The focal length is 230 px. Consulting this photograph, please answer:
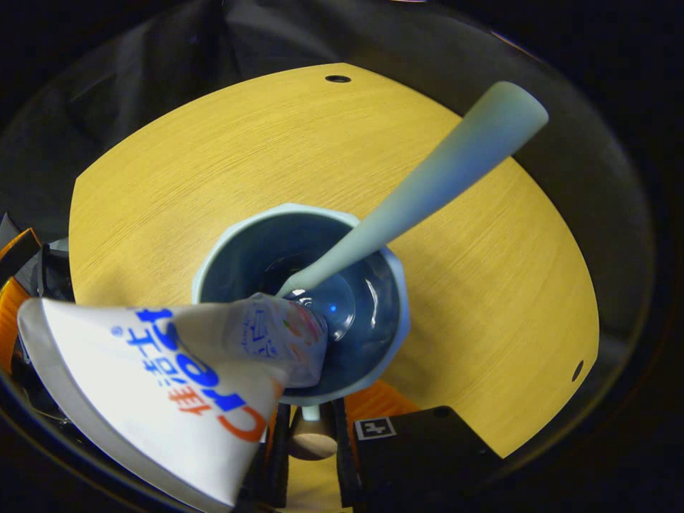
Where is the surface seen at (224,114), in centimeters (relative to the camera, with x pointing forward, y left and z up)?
(28.3, 19.0, 28.6)

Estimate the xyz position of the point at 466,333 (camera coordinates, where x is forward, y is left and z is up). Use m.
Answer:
(0.209, -0.138, -0.091)

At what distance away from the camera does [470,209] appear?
0.867 feet

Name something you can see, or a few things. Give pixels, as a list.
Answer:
- toothpaste tube (160,385)
- toothbrush handle (438,172)
- cup (385,285)

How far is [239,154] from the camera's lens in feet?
0.830

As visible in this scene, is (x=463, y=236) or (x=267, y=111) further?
(x=267, y=111)

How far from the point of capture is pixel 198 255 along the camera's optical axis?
204 mm

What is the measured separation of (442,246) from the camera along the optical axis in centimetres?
23.9

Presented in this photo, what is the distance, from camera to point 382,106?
327 millimetres

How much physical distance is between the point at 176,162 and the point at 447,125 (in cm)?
47.3

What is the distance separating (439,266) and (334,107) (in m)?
0.326

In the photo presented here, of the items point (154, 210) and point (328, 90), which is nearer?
point (154, 210)

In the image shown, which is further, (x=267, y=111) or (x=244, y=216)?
(x=267, y=111)

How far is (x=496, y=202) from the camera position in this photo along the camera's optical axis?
0.278 m

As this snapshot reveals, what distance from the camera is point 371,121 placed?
303 mm

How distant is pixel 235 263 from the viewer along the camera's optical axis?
0.306ft

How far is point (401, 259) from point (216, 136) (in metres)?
0.325

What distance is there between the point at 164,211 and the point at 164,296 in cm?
12.4
